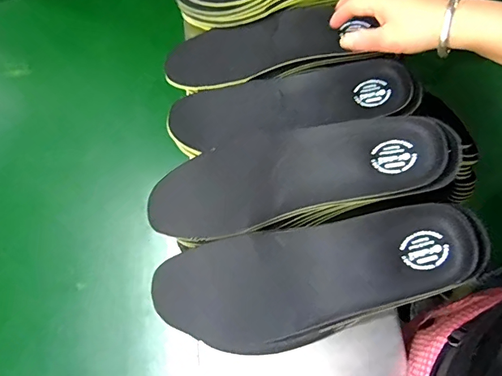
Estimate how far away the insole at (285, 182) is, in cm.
46.5
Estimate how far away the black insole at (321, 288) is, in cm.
42.5
